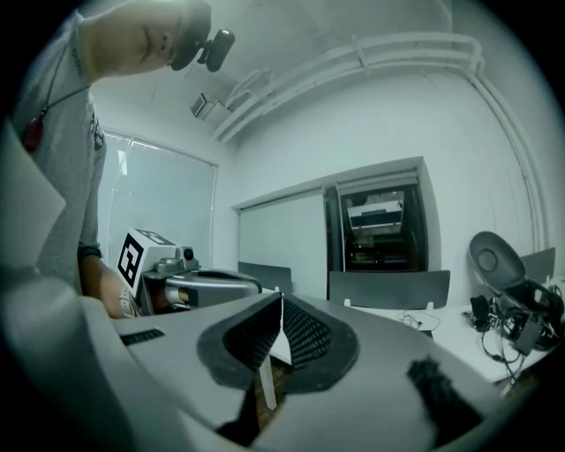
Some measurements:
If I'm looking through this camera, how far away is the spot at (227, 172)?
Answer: Approx. 1.82m
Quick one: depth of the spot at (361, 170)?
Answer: Approx. 0.94m
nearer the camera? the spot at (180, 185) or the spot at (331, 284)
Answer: The spot at (331, 284)
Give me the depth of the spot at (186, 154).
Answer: Approx. 1.35m
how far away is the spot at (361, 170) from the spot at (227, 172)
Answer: Approx. 1.75m
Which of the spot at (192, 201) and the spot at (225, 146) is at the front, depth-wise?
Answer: The spot at (192, 201)
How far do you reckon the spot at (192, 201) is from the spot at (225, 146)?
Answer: Approx. 1.03m
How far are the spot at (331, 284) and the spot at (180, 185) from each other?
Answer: Approx. 1.90m
